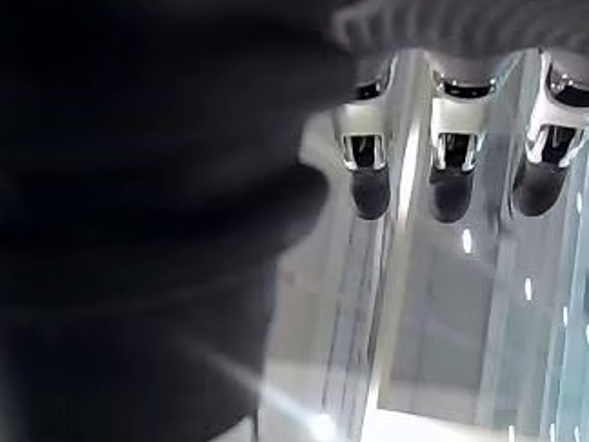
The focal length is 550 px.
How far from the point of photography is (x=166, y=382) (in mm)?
64

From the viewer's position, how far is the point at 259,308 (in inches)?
2.70

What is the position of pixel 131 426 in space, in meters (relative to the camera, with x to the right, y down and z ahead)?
(-0.019, 0.024, 0.064)

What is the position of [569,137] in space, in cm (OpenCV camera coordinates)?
(7.4, -2.3, 14.7)

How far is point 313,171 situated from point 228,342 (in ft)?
0.08

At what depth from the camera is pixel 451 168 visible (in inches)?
7.18

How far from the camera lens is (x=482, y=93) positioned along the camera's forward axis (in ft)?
0.49

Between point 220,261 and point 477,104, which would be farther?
point 477,104

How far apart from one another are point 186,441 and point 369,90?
0.11 metres

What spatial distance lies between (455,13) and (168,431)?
6.6 cm

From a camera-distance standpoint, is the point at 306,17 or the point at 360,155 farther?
the point at 360,155

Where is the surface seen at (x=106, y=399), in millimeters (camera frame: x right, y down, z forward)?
(-21, 20, 63)

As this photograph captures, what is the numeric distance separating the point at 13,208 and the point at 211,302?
21 millimetres

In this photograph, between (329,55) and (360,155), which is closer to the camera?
(329,55)

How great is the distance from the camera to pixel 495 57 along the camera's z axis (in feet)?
0.32

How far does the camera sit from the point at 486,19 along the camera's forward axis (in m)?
0.08

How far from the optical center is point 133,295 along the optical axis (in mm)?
59

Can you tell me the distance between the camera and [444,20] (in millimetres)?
79

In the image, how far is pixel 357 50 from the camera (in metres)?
0.08

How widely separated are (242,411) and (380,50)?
0.06 m
